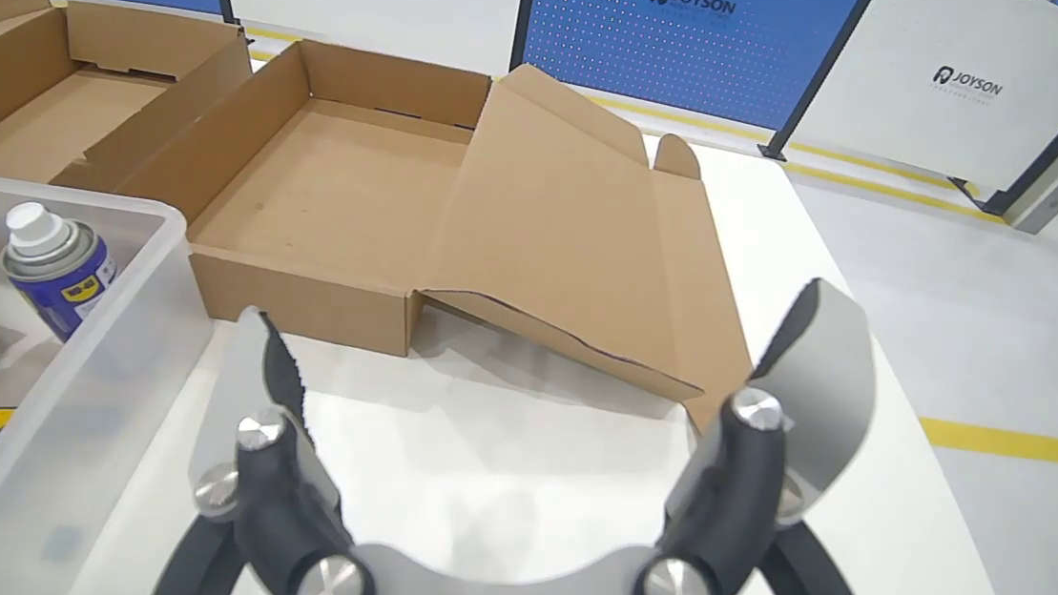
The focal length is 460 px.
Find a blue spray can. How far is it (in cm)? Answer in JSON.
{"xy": [58, 262], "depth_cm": 20.9}
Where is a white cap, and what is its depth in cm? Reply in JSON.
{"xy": [37, 231], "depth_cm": 20.0}
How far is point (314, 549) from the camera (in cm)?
6.6
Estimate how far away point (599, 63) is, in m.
2.19
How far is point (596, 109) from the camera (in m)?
0.51
